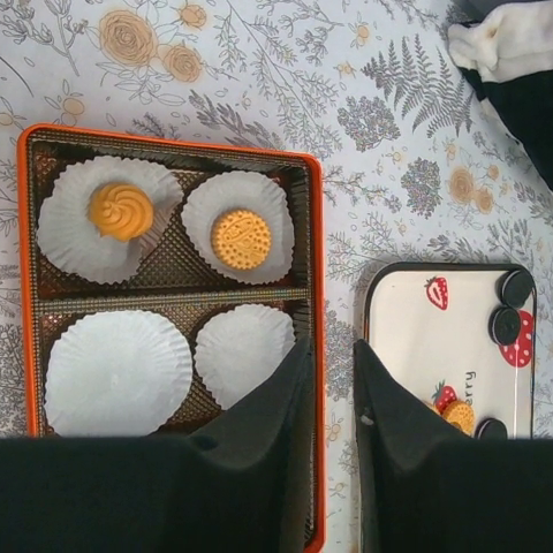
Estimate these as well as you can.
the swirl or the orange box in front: the orange box
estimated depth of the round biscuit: 15.4 in
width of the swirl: 1.5 in
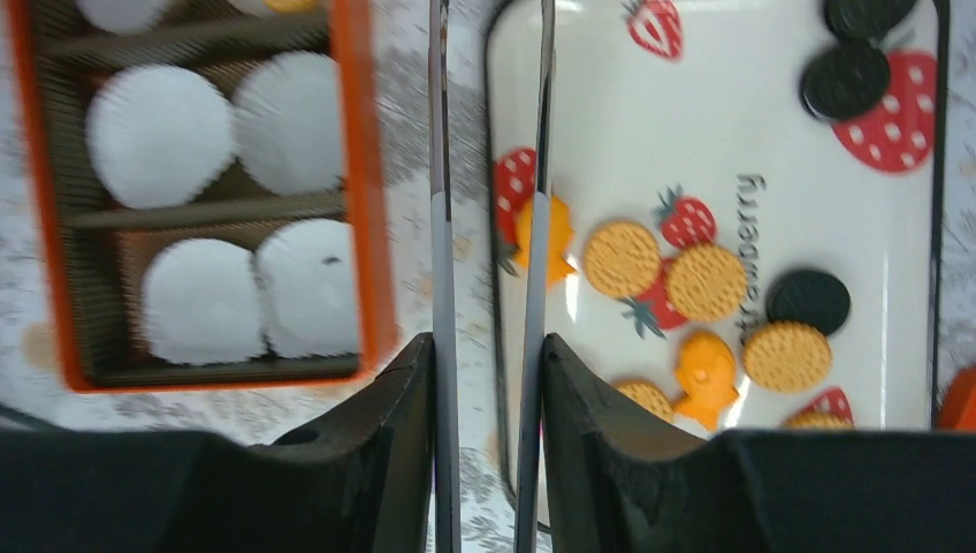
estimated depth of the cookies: 12.1 in
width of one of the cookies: 1.9 in
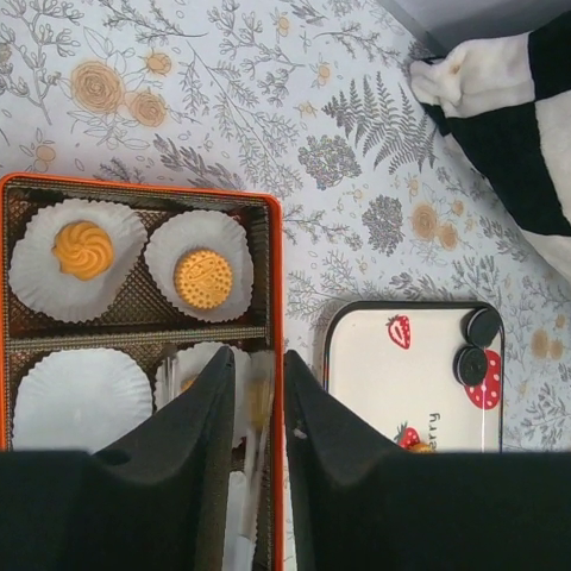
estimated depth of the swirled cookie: 14.2 in
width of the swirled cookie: 1.5 in
